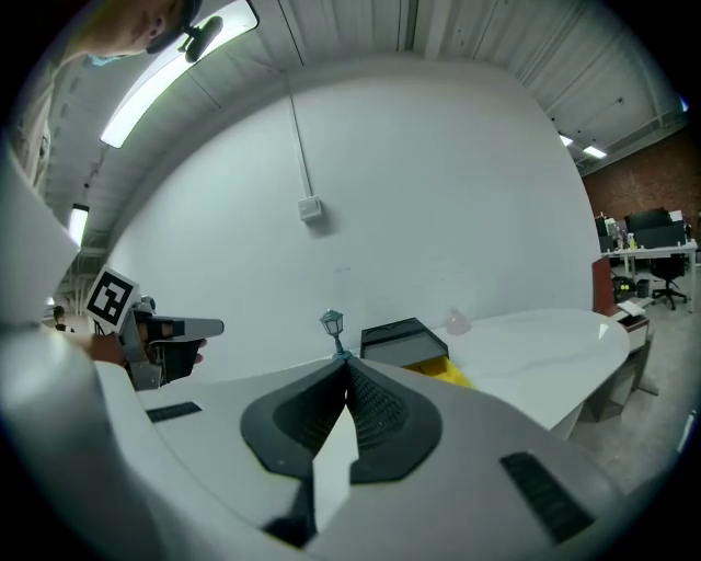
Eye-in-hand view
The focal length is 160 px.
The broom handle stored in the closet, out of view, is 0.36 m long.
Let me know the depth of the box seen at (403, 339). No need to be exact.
About 469mm.
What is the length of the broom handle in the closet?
The broom handle is 0.36 m long.
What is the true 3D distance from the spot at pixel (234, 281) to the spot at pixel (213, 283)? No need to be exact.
Close to 160mm.
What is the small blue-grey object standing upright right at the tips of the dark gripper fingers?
It is a miniature street lamp with a lantern-shaped top.
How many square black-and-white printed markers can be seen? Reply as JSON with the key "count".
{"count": 1}
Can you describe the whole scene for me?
A wide fisheye view shows a gripper with dark fingers reaching over a white table, with a miniature street lamp at its fingertips and a dark grey box with a yellow part nearby. A second device bearing a black-and-white marker is on the left, in front of a large plain white wall. Part of a person's face shows at the upper left, and an office area with desks, a chair and a brick wall is visible on the right.
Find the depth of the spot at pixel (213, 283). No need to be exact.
Maybe 701mm.
